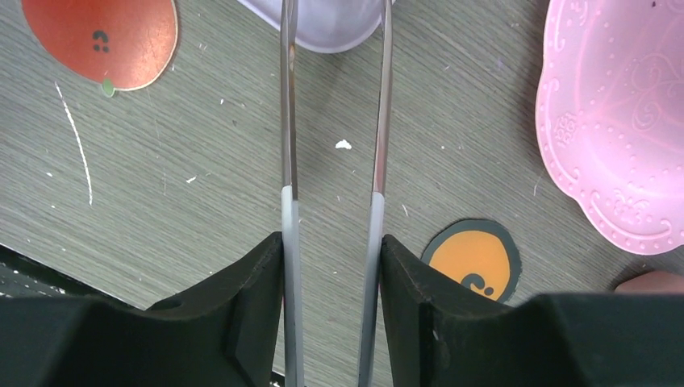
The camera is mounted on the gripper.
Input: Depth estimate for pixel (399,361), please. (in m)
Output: 0.094 meters
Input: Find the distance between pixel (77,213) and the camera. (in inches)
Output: 9.5 inches
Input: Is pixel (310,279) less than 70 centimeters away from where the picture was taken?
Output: yes
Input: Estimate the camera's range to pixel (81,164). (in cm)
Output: 23.1 centimeters
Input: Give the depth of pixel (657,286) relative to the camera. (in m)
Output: 0.251 meters
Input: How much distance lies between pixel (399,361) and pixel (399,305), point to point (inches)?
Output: 0.6 inches
